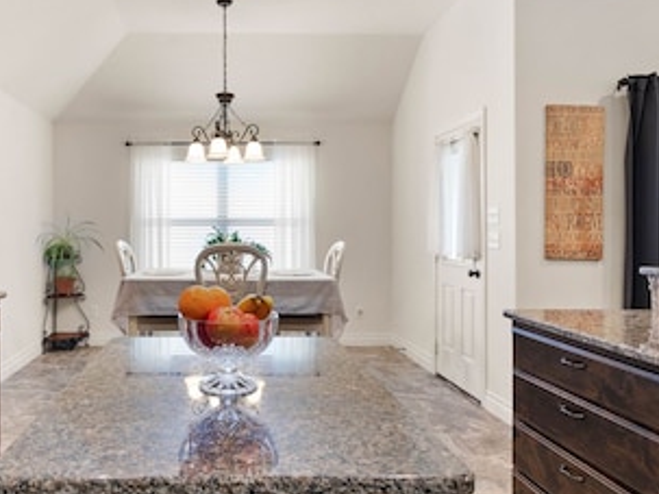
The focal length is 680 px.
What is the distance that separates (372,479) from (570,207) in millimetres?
3592

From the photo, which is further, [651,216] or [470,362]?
[470,362]

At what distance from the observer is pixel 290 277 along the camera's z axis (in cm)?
489

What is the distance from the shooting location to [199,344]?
4.29 ft

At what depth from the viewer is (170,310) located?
15.1 ft

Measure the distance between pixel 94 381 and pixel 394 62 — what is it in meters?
5.51

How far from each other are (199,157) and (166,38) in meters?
1.48

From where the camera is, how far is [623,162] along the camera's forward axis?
14.2ft

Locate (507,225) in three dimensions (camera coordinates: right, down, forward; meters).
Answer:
(1.06, -0.14, 4.36)

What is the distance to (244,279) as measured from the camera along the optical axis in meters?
4.33

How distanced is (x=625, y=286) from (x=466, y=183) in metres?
1.19

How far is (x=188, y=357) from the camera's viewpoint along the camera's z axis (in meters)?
1.75

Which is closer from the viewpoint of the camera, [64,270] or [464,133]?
[464,133]

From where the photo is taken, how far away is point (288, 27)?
5882 millimetres

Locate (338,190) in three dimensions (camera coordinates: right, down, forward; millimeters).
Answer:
(58, -604, 7251)

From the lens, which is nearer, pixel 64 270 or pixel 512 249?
pixel 512 249

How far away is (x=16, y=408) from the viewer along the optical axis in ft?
14.2

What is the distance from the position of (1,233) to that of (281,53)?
3006 mm

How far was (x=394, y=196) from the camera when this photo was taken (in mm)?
7212

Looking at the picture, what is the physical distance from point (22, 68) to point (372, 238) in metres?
3.90

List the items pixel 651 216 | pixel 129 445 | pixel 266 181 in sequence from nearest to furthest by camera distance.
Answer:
pixel 129 445 → pixel 651 216 → pixel 266 181

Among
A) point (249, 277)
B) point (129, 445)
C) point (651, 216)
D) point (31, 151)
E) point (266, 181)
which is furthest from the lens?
point (266, 181)

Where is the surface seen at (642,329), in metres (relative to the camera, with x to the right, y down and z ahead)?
(1.02, 0.27, 2.45)
